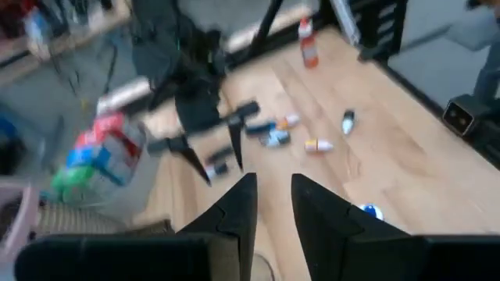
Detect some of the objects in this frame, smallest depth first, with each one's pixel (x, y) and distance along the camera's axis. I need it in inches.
1. pink plastic basket: [19, 200]; 14.1 in
2. small white orange bottle: [314, 145]; 17.7 in
3. small white orange bottle: [290, 121]; 20.4 in
4. small white orange bottle: [308, 46]; 22.3 in

